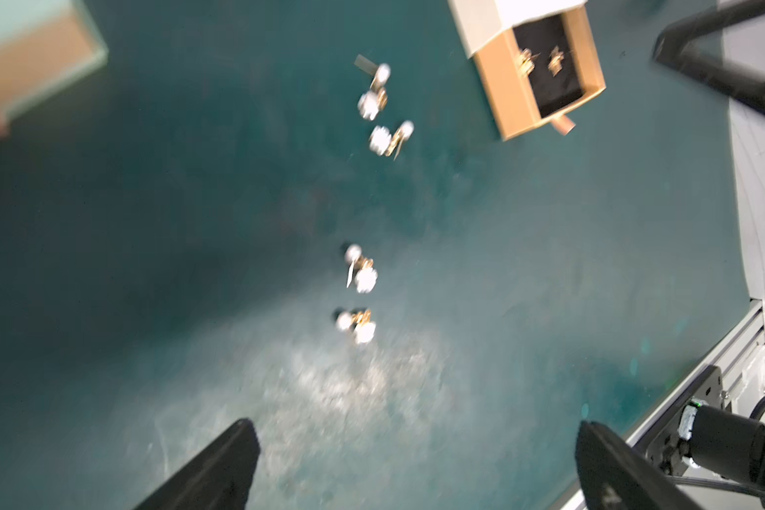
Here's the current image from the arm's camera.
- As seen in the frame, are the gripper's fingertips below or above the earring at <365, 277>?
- below
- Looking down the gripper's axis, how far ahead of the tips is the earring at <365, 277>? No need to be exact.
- 10 centimetres
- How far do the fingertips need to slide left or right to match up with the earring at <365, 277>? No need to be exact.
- 3 centimetres left
